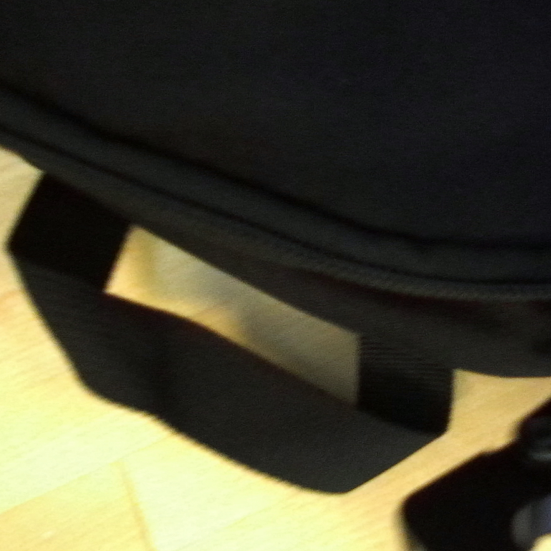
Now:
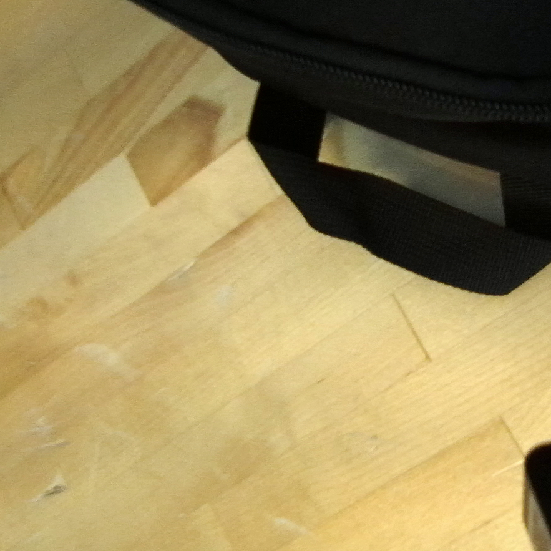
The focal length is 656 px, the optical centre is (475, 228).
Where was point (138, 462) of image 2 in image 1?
out of view
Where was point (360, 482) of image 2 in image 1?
out of view
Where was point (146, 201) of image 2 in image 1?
out of view
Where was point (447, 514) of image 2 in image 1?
out of view
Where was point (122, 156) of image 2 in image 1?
out of view
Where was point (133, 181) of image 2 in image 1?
out of view
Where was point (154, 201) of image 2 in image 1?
out of view
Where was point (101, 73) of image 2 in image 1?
out of view
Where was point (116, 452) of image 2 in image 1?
out of view
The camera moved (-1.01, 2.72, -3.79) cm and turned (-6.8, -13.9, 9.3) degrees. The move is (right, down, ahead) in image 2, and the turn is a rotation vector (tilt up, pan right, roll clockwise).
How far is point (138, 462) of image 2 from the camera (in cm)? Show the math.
In image 1: out of view, so can't triangulate
Depth: about 26.2 cm
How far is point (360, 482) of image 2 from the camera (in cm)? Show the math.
In image 1: out of view, so can't triangulate
Depth: about 23.8 cm
